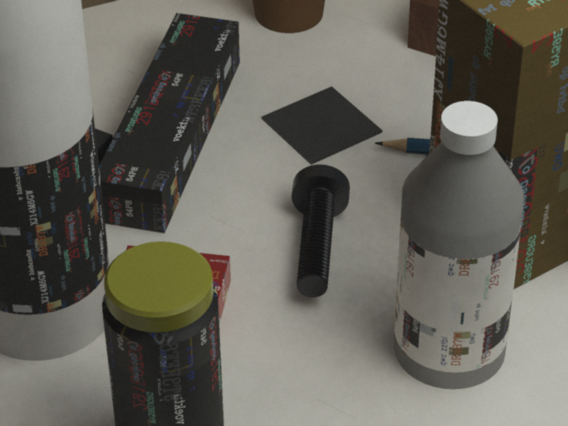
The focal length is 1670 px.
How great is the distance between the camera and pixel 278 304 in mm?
1050

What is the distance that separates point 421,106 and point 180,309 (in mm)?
392

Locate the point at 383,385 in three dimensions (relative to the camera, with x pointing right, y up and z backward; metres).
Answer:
(0.059, -0.103, -0.999)

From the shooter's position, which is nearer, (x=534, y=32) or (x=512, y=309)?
(x=534, y=32)

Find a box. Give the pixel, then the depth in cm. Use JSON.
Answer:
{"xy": [168, 122], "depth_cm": 112.4}

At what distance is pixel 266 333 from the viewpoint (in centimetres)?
103.2

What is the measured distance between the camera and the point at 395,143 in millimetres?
1154

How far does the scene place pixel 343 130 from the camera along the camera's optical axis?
1.17 meters

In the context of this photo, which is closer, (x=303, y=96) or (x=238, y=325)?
(x=238, y=325)

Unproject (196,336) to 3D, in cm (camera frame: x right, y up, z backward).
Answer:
(-4.6, -6.4, -87.1)

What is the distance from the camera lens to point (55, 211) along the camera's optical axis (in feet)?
3.09

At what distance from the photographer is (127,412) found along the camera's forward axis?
91.2cm

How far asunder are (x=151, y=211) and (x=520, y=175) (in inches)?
9.74

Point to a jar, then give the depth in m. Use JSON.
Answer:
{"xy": [162, 337], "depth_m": 0.866}

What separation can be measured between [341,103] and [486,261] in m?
0.30

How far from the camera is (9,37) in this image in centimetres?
86.0

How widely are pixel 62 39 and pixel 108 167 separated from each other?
220mm

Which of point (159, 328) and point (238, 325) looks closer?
point (159, 328)

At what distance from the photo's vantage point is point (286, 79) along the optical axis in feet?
4.01
